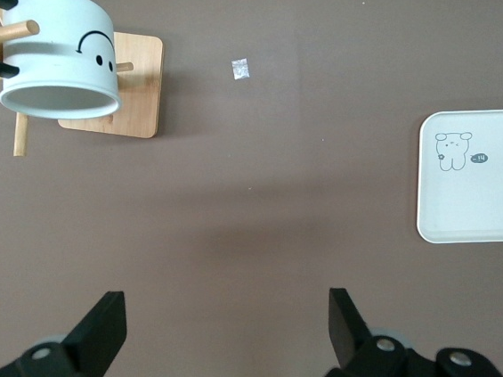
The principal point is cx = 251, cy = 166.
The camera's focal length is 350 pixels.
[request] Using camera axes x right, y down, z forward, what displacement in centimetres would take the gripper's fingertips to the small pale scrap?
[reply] (-0.8, -22.4, 38.5)
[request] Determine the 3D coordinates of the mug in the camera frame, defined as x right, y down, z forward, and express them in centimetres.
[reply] (-15.2, -7.5, 26.9)
